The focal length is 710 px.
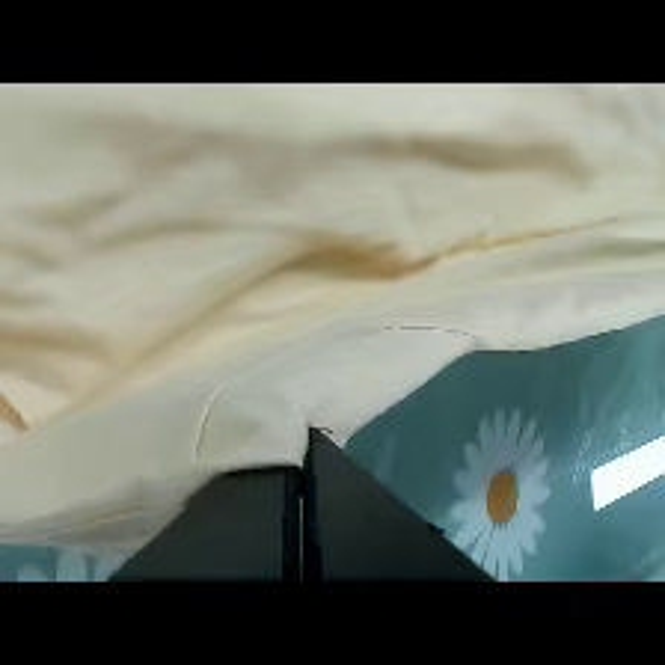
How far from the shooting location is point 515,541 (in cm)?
52.3

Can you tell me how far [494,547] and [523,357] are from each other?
0.138 metres

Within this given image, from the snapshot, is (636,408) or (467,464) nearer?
(467,464)

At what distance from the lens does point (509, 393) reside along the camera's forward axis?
0.510 m

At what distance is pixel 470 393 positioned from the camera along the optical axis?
1.582 feet

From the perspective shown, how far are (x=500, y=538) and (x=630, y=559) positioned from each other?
20.1 centimetres

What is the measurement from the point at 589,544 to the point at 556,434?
0.110m

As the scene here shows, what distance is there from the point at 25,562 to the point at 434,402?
263 mm

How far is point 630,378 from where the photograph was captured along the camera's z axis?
622mm

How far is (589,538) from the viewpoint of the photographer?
0.589m

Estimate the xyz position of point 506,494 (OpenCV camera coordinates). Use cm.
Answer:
(14.1, 10.9, 51.4)

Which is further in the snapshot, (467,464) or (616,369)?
(616,369)

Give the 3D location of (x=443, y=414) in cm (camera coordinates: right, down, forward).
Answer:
(8.7, 4.6, 46.5)

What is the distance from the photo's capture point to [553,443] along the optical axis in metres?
0.549

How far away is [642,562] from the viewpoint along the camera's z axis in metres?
0.648

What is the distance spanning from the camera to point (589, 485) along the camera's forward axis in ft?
1.923

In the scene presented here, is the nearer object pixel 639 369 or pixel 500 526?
pixel 500 526

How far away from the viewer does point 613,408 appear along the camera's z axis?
1.985ft

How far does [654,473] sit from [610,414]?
103mm

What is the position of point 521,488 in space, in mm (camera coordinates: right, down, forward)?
(155, 107, 525)

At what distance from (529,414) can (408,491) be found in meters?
0.137
